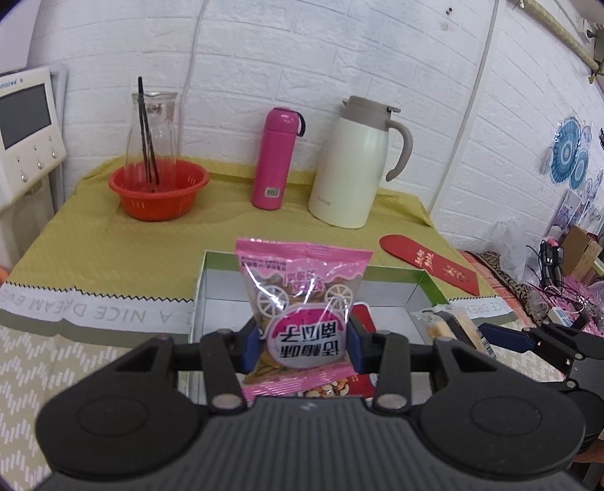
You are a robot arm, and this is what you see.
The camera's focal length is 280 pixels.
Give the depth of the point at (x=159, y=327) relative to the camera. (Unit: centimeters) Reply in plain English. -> Seen from the camera, the point at (x=159, y=327) lies at a depth of 26.0cm.
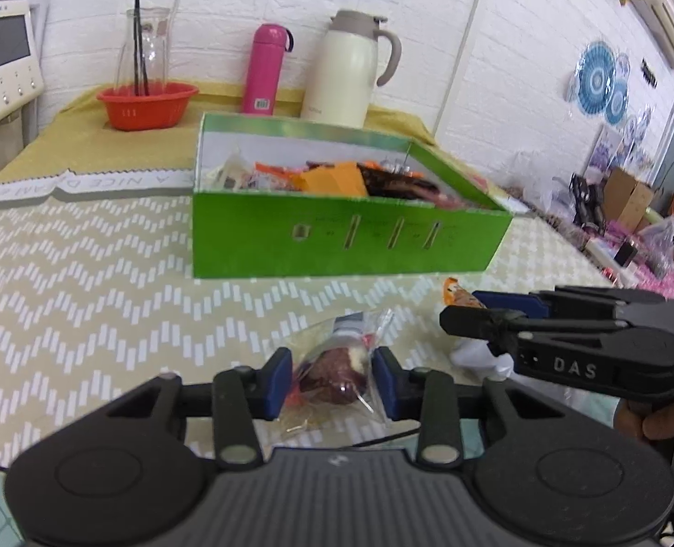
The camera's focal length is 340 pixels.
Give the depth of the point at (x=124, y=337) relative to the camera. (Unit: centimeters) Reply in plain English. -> Seen from the camera, the point at (x=124, y=337) lies at a depth of 17.6cm.
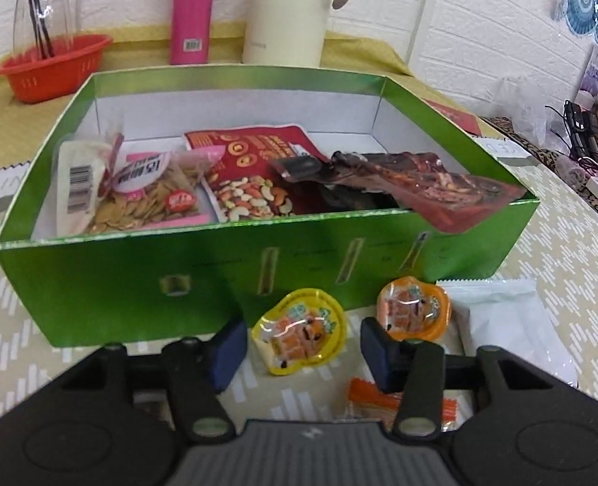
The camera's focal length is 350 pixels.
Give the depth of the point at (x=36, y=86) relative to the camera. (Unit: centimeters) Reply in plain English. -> Seen from the camera, the point at (x=36, y=86) lies at a depth of 32.6cm.
